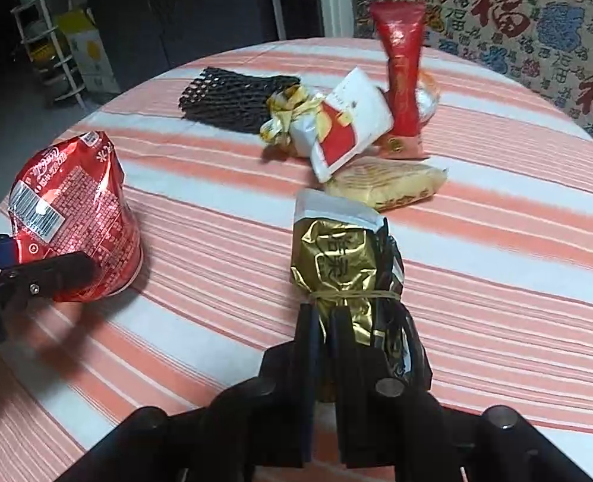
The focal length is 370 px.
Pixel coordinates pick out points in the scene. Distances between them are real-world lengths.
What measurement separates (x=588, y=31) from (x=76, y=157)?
2.479 ft

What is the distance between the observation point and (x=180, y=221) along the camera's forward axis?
27.1cm

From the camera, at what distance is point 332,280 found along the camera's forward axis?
13.9 cm

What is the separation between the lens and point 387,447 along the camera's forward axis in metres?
0.068

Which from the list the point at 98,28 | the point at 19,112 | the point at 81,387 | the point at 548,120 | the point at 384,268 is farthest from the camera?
the point at 19,112

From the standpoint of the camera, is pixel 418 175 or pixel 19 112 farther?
pixel 19 112

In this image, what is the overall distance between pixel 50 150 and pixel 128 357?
13.2cm

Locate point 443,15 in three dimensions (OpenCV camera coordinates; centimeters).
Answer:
(28.1, -43.6, 56.9)

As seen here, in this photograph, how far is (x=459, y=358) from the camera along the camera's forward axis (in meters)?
0.176

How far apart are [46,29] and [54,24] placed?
0.201 ft

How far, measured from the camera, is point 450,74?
36.0 centimetres

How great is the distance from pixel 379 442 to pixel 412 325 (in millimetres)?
67

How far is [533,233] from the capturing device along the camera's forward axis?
215 mm

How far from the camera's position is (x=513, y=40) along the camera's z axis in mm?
521

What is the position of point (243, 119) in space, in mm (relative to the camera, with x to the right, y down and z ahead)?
(-50, -111, 322)

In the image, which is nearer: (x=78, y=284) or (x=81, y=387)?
(x=78, y=284)

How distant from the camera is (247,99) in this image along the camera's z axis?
0.332 m

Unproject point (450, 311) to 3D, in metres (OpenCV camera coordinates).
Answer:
(0.088, 0.042, 0.194)

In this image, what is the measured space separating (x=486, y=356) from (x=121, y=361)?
0.215 meters

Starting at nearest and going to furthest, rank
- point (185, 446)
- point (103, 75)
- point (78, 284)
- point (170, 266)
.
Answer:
1. point (185, 446)
2. point (78, 284)
3. point (170, 266)
4. point (103, 75)

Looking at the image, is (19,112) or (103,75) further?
(19,112)

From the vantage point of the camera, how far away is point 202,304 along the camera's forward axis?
0.222 meters

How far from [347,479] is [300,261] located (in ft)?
0.359
